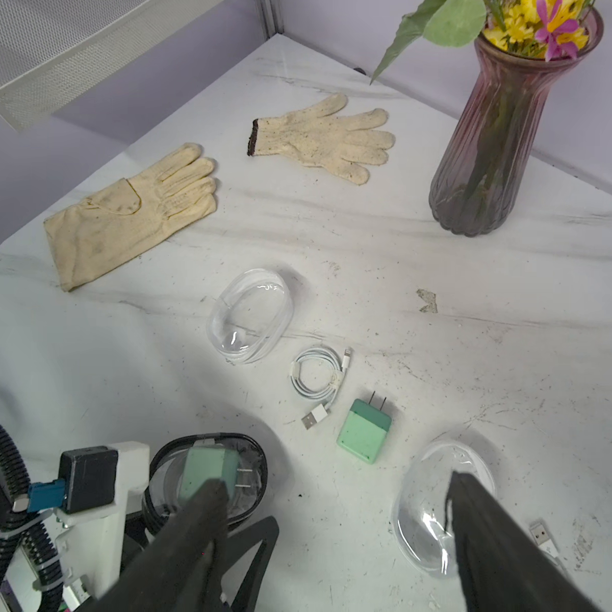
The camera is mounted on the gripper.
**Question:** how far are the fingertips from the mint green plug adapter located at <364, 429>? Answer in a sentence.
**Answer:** Measured from the fingertips, the mint green plug adapter located at <364, 429> is 24.8 cm away.

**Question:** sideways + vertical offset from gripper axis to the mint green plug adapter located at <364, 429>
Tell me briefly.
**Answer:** You'd move 2.8 cm right and 16.6 cm down.

